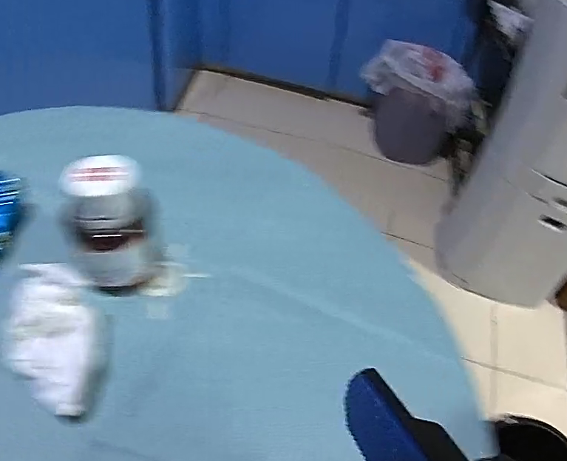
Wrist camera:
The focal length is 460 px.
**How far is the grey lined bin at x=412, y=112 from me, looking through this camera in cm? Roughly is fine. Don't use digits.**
One hundred twenty-five centimetres

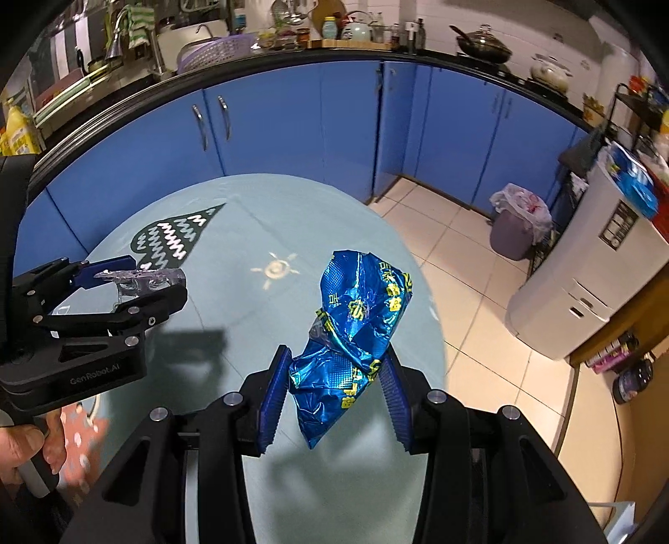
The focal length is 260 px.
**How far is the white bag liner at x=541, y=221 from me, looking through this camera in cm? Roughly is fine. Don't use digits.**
Eighty-five centimetres

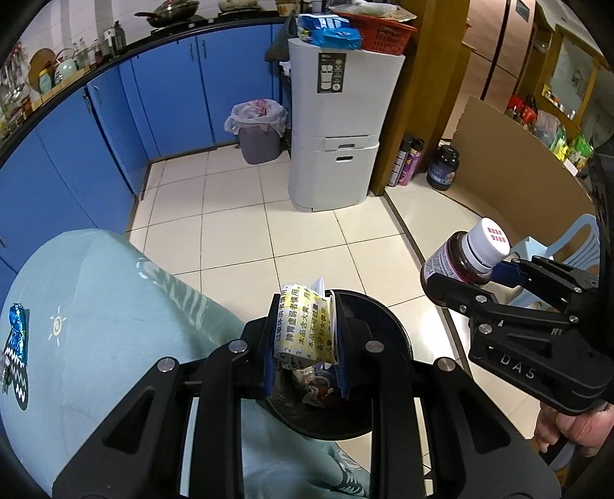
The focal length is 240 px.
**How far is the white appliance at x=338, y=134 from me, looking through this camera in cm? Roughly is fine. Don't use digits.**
Seventy-six centimetres

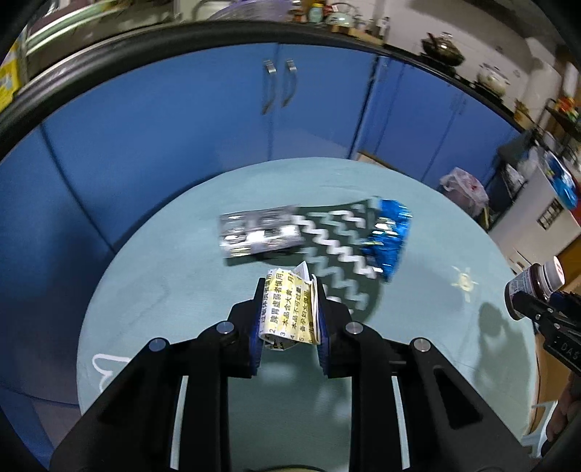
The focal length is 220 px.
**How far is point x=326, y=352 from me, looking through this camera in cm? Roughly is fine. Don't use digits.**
Seven centimetres

